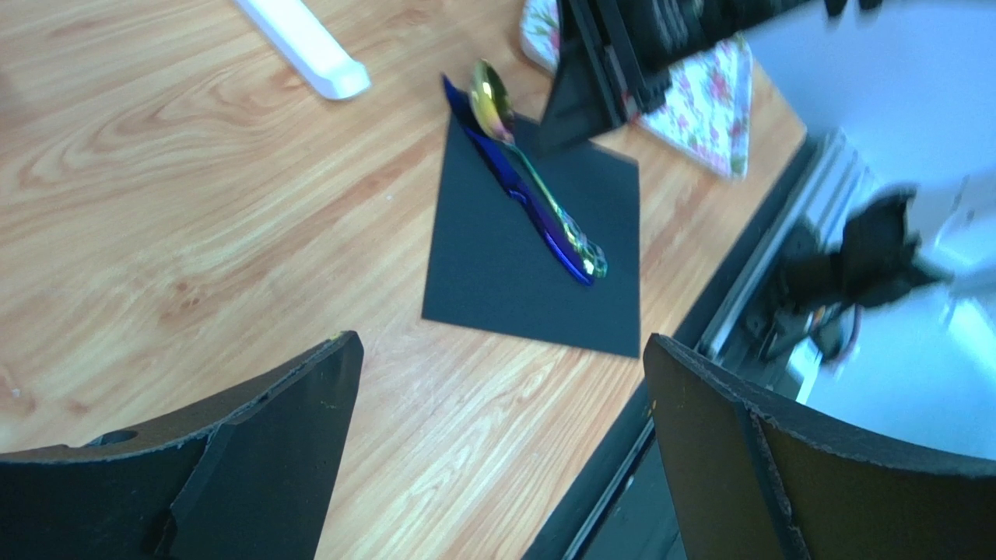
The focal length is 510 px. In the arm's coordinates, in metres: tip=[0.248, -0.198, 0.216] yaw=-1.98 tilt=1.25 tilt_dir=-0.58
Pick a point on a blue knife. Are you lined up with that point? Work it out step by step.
Blue knife: pixel (509, 181)
Spot straight below the gripper: (358, 407)
Error right in the image ≈ 0.103 m
Error up in the image ≈ 0.188 m
Image right, in the arm's axes = (cos(yaw), sin(yaw)) = (cos(-1.98), sin(-1.98)) = (-0.398, -0.917)
Image up, in the arm's axes = (-sin(yaw), cos(yaw)) = (0.917, -0.398)
Move = error right × image right + error up × image up = 0.103 × (-0.398, -0.917) + 0.188 × (0.917, -0.398) = (0.131, -0.169) m
Target = tip + move = (0.248, -0.198) + (0.131, -0.169) = (0.379, -0.367) m
Length of the move = √(0.131² + (-0.169)²) = 0.214 m
Lined up (within 0.02 m)? 0.214 ≥ 0.02, so no
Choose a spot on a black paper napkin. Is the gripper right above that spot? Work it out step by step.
Black paper napkin: pixel (526, 268)
Spot straight below the gripper: (358, 407)
Error right in the image ≈ 0.122 m
Error up in the image ≈ 0.116 m
Image right, in the arm's axes = (cos(yaw), sin(yaw)) = (cos(-1.98), sin(-1.98)) = (-0.398, -0.917)
Image up, in the arm's axes = (-sin(yaw), cos(yaw)) = (0.917, -0.398)
Move = error right × image right + error up × image up = 0.122 × (-0.398, -0.917) + 0.116 × (0.917, -0.398) = (0.058, -0.158) m
Target = tip + move = (0.248, -0.198) + (0.058, -0.158) = (0.306, -0.356) m
Length of the move = √(0.058² + (-0.158)²) = 0.168 m
Lined up (within 0.02 m)? 0.168 ≥ 0.02, so no
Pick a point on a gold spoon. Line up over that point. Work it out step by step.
Gold spoon: pixel (491, 93)
Spot straight below the gripper: (358, 407)
Error right in the image ≈ 0.073 m
Error up in the image ≈ 0.247 m
Image right, in the arm's axes = (cos(yaw), sin(yaw)) = (cos(-1.98), sin(-1.98)) = (-0.398, -0.917)
Image up, in the arm's axes = (-sin(yaw), cos(yaw)) = (0.917, -0.398)
Move = error right × image right + error up × image up = 0.073 × (-0.398, -0.917) + 0.247 × (0.917, -0.398) = (0.197, -0.165) m
Target = tip + move = (0.248, -0.198) + (0.197, -0.165) = (0.445, -0.363) m
Length of the move = √(0.197² + (-0.165)²) = 0.257 m
Lined up before moving (within 0.02 m)? 0.257 ≥ 0.02, so no
